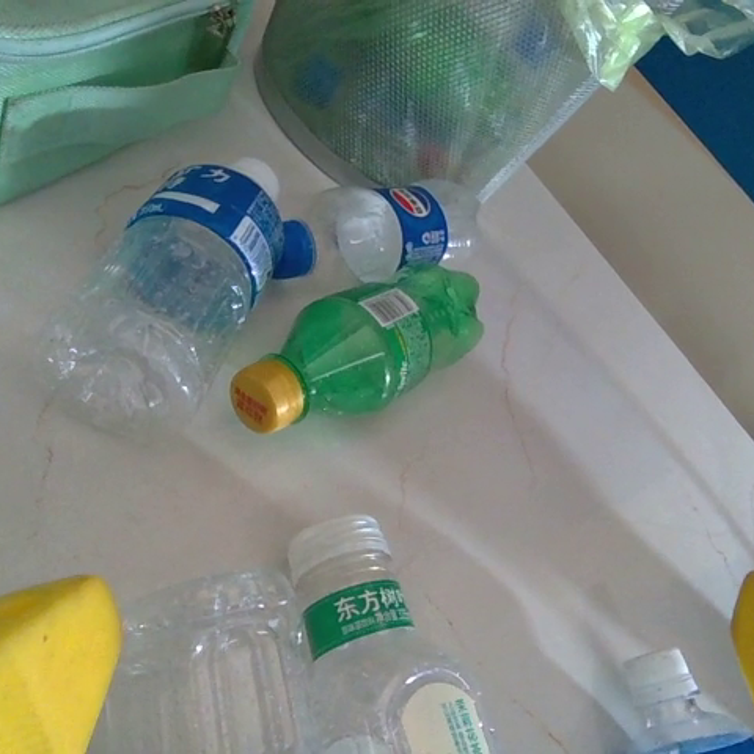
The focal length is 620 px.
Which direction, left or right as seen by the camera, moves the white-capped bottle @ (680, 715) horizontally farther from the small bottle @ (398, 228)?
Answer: Right
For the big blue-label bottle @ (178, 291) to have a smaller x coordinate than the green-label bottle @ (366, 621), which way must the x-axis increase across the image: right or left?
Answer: Right
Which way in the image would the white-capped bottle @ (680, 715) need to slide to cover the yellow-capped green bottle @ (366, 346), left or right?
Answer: Left
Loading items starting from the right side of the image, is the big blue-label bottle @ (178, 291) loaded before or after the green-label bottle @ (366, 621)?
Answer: After
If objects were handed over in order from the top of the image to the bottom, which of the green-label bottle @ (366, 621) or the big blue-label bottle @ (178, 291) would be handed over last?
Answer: The green-label bottle
